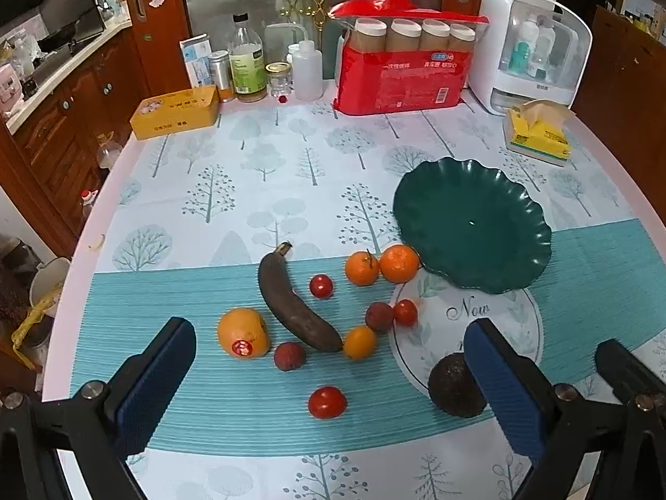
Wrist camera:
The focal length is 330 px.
the banana at (296, 307) → the bumpy dark-red lychee at (378, 316) length (centimeters): 9
the lone tomato at (327, 402) vs the small smooth cherry tomato at (321, 286) farther: small smooth cherry tomato
grip width for the small orange kumquat-like fruit (centimeters): 4
